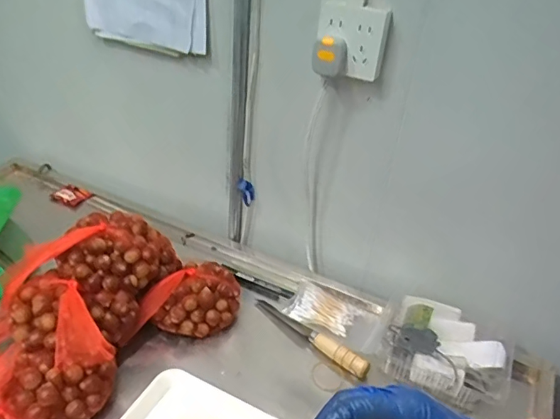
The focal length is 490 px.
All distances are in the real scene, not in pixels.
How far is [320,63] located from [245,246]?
378mm

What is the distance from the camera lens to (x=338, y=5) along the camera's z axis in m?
0.59

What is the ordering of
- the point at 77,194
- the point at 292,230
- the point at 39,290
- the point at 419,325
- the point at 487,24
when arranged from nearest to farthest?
the point at 487,24
the point at 39,290
the point at 419,325
the point at 292,230
the point at 77,194

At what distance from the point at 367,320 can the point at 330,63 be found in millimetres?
398

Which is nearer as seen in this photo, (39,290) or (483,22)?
(483,22)

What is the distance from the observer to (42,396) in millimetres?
545

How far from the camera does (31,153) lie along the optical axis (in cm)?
102.1

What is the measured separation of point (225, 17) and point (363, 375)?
529mm

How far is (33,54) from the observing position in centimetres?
89.6

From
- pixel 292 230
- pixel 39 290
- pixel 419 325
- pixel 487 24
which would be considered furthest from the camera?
pixel 292 230

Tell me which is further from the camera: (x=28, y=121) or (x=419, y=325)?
(x=28, y=121)

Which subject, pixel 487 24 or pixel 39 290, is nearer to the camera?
pixel 487 24

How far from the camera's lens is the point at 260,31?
652 millimetres

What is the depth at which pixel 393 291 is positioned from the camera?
810mm

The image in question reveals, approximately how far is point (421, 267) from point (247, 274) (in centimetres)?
28.0

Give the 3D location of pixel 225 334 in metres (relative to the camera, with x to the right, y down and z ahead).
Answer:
(-0.082, 0.189, 0.740)

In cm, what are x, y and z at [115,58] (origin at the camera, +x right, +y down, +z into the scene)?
(-28.4, -26.1, 84.3)

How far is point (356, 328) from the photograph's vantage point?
77.7cm

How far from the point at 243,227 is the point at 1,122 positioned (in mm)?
571

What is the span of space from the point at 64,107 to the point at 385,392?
85.3 centimetres

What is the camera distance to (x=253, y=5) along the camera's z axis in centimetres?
63.7

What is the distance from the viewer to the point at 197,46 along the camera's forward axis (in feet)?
2.33

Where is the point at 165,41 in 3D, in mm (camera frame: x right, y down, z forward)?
(-171, -252, 728)
